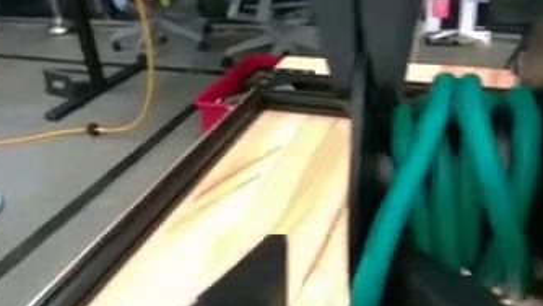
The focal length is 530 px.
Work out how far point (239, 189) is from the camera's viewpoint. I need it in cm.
49.5
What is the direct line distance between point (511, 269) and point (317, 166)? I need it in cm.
42.8
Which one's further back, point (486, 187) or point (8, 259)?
point (8, 259)
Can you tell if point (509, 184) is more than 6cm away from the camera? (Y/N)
Y.
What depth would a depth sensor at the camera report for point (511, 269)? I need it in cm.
9.2
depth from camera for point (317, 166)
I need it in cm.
52.0
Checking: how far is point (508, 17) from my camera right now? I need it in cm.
327.6
